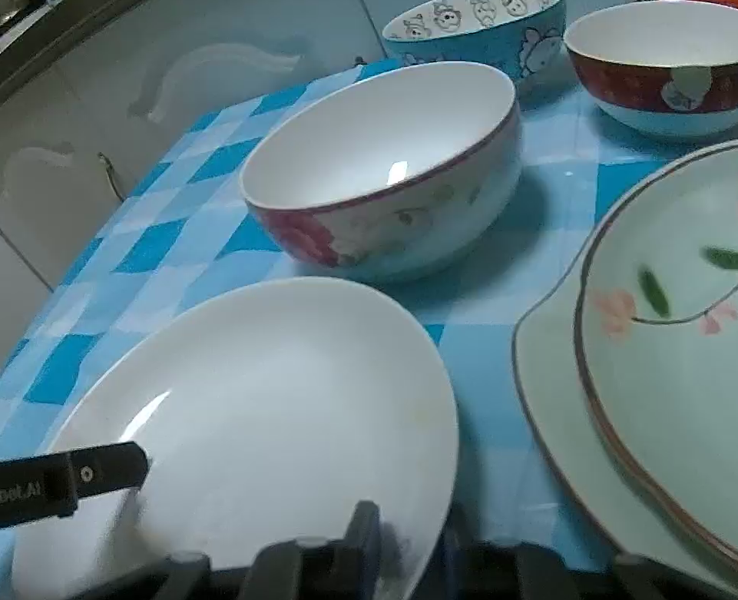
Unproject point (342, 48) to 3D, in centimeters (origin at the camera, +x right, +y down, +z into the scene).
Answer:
(-2.7, -22.7, 47.6)

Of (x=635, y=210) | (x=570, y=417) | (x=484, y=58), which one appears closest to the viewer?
(x=570, y=417)

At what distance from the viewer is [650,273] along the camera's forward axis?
155 mm

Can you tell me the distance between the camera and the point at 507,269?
218mm

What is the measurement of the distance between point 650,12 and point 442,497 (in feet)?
0.95

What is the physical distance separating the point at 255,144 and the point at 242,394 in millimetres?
290

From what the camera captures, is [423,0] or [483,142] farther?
[423,0]

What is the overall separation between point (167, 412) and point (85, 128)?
0.58 m

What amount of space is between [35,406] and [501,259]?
26.1 centimetres

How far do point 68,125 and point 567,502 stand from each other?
711mm

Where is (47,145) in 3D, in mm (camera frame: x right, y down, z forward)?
(-430, -219, 660)

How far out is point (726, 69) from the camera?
7.50 inches

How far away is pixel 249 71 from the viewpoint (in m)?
0.52

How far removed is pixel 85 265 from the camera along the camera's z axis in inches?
15.56

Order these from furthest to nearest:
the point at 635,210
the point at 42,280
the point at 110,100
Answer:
the point at 42,280, the point at 110,100, the point at 635,210

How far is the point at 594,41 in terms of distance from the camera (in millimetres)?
267

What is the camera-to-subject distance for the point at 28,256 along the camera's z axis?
873mm

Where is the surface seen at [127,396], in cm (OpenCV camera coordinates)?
(-8.9, 3.3, 19.3)

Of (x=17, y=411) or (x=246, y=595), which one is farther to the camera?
(x=17, y=411)

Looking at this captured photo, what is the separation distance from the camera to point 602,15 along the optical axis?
0.27m

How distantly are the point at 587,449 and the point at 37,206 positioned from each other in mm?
874

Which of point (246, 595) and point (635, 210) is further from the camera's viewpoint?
point (635, 210)

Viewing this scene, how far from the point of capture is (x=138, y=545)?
159mm
